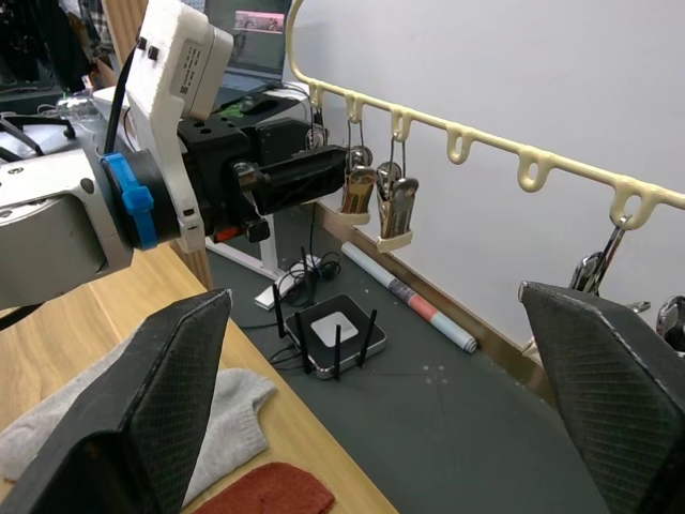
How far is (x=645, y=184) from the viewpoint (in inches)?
5.21

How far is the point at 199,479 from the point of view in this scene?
0.301m

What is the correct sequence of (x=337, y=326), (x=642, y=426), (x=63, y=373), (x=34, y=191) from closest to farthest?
1. (x=642, y=426)
2. (x=34, y=191)
3. (x=63, y=373)
4. (x=337, y=326)

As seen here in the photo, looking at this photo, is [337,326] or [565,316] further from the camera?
[337,326]

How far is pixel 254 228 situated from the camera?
0.742 ft

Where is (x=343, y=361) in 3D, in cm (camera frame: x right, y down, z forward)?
(0.3, 27.7, 108.8)

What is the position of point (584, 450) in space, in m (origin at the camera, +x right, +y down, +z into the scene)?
(0.047, 0.038, 0.080)

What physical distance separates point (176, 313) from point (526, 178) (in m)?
0.134

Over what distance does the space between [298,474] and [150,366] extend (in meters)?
0.281

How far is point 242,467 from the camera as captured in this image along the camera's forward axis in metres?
0.316

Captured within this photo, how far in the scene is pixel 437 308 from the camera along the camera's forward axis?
1302 mm

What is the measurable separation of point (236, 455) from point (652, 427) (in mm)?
311

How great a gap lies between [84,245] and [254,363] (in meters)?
0.229

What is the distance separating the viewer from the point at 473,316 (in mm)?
1201

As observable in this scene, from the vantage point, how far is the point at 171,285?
486mm

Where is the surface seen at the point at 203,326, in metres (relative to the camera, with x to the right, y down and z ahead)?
(-0.029, 0.015, 0.086)

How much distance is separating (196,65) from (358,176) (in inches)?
3.86

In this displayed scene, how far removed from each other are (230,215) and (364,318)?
1022mm

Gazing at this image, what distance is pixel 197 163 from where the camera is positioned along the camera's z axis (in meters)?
0.207

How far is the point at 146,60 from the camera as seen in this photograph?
191mm

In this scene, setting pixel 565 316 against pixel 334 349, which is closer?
pixel 565 316

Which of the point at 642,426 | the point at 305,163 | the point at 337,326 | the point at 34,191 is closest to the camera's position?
the point at 642,426

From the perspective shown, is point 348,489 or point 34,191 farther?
point 348,489
